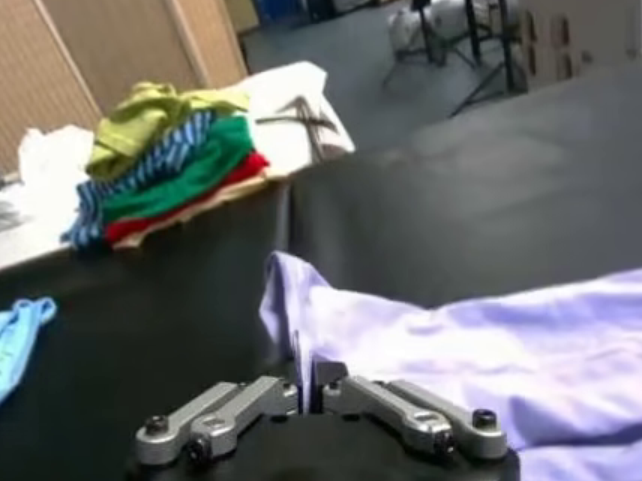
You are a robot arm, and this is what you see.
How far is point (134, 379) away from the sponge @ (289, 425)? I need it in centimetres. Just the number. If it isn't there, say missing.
missing
